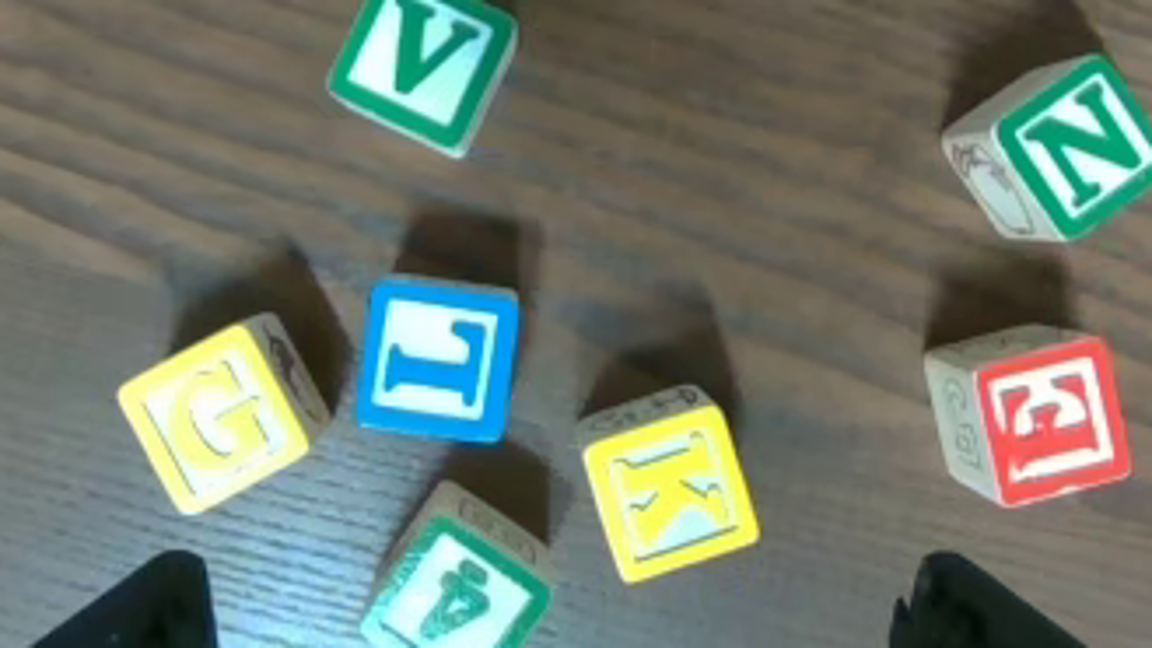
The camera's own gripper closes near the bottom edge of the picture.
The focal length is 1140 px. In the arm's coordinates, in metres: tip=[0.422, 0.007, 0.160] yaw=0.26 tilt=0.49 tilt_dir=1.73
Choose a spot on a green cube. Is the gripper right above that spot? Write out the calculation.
Green cube: pixel (425, 57)
Spot straight below the gripper: (506, 407)
Gap right in the picture ≈ -0.017 m
Gap up in the picture ≈ 0.071 m
Picture right, in the arm's axes = (cos(yaw), sin(yaw)) = (cos(0.26), sin(0.26)) = (0.966, 0.257)
Picture up, in the arm's axes = (-sin(yaw), cos(yaw)) = (-0.257, 0.966)
Move = gap right * picture right + gap up * picture up = -0.017 * (0.966, 0.257) + 0.071 * (-0.257, 0.966) = (-0.035, 0.064) m
New position = tip + move = (0.422, 0.007) + (-0.035, 0.064) = (0.387, 0.071) m
Distance to move = sqrt((-0.035)^2 + 0.064^2) = 0.073 m
Lined up (within 0.02 m)? 0.073 >= 0.02, so no
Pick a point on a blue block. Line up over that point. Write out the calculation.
Blue block: pixel (442, 324)
Spot straight below the gripper: (506, 407)
Gap right in the picture ≈ -0.013 m
Gap up in the picture ≈ 0.017 m
Picture right, in the arm's axes = (cos(yaw), sin(yaw)) = (cos(0.26), sin(0.26)) = (0.966, 0.257)
Picture up, in the arm's axes = (-sin(yaw), cos(yaw)) = (-0.257, 0.966)
Move = gap right * picture right + gap up * picture up = -0.013 * (0.966, 0.257) + 0.017 * (-0.257, 0.966) = (-0.017, 0.013) m
New position = tip + move = (0.422, 0.007) + (-0.017, 0.013) = (0.405, 0.020) m
Distance to move = sqrt((-0.017)^2 + 0.013^2) = 0.021 m
Already lined up (within 0.02 m)? 0.021 >= 0.02, so no
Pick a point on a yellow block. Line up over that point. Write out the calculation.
Yellow block: pixel (208, 397)
Spot straight below the gripper: (506, 407)
Gap right in the picture ≈ -0.061 m
Gap up in the picture ≈ 0.002 m
Picture right, in the arm's axes = (cos(yaw), sin(yaw)) = (cos(0.26), sin(0.26)) = (0.966, 0.257)
Picture up, in the arm's axes = (-sin(yaw), cos(yaw)) = (-0.257, 0.966)
Move = gap right * picture right + gap up * picture up = -0.061 * (0.966, 0.257) + 0.002 * (-0.257, 0.966) = (-0.059, -0.014) m
New position = tip + move = (0.422, 0.007) + (-0.059, -0.014) = (0.363, -0.007) m
Distance to move = sqrt((-0.059)^2 + (-0.014)^2) = 0.061 m
Already lined up (within 0.02 m)? 0.061 >= 0.02, so no
